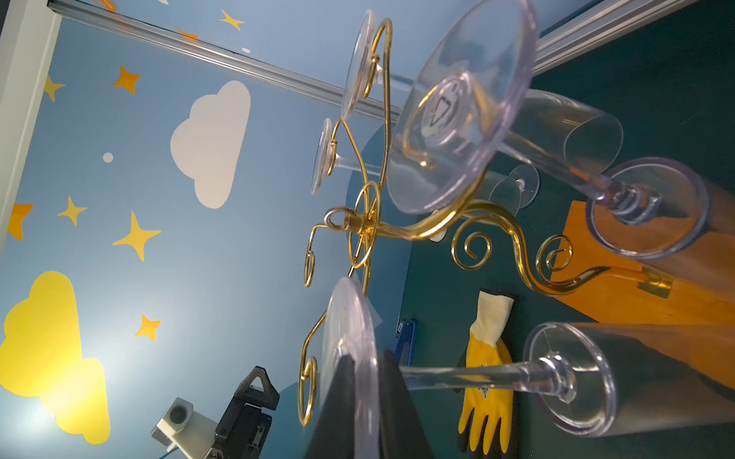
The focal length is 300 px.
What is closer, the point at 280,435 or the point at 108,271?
the point at 108,271

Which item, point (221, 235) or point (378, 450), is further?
point (221, 235)

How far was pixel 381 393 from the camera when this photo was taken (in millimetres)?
81

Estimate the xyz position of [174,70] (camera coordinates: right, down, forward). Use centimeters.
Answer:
(-47.9, -36.6, 69.3)

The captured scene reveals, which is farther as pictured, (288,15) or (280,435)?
(280,435)

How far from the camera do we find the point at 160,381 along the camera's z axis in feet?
2.525

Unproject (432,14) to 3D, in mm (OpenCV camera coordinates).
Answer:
(101, -316, 447)

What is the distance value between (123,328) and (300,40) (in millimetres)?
760

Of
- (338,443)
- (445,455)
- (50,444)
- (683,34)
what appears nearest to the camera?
(338,443)

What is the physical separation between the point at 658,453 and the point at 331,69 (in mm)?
760

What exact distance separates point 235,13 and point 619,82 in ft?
2.070

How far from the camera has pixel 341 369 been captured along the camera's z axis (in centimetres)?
8.7

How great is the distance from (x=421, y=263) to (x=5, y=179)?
3.121 feet

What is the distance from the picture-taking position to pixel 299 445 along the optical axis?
885 millimetres

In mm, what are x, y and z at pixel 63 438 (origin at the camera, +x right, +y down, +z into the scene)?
(-713, 453, 725)

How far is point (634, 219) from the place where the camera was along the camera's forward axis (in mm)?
134

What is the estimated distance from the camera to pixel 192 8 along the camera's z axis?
547mm

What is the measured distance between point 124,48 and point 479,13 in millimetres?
904

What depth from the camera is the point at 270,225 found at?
2.628 feet

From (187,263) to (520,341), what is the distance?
2.446 feet

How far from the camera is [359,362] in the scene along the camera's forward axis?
9.0 cm

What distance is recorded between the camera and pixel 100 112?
664mm

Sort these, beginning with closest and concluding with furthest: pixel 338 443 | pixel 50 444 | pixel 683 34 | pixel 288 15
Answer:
pixel 338 443 → pixel 683 34 → pixel 288 15 → pixel 50 444
